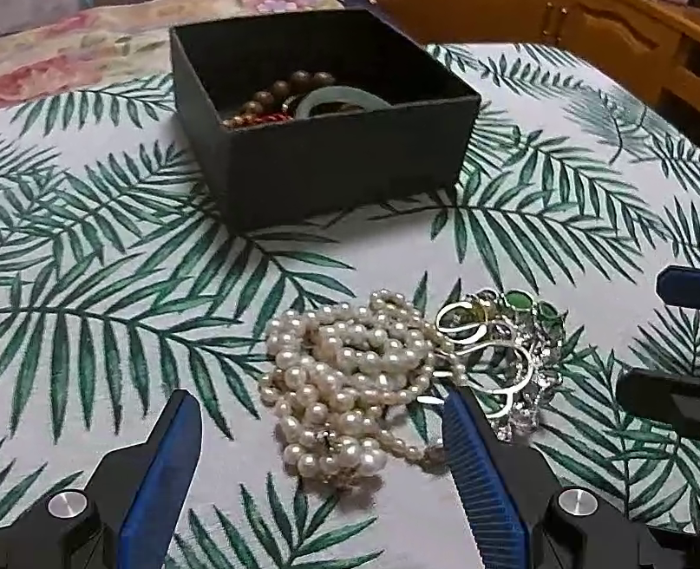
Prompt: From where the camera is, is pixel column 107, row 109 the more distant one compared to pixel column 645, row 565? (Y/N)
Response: Y

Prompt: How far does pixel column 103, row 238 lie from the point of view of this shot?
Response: 229 millimetres

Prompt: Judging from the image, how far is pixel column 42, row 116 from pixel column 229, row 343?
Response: 224 millimetres

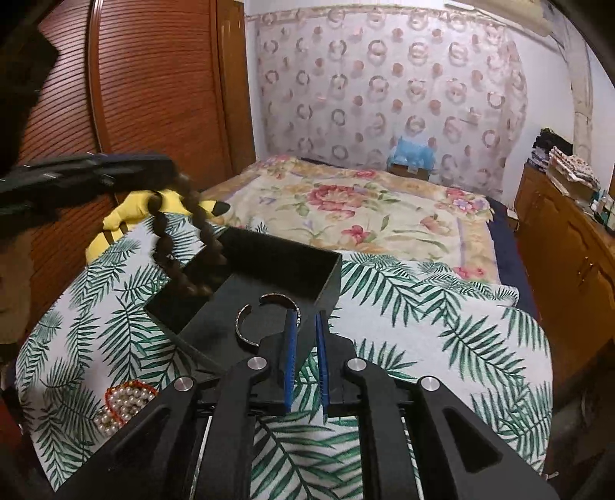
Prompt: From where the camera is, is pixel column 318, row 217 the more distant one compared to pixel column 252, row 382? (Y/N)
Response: Y

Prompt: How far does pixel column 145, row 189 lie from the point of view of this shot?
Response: 99 millimetres

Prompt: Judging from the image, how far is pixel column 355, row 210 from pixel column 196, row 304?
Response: 825 millimetres

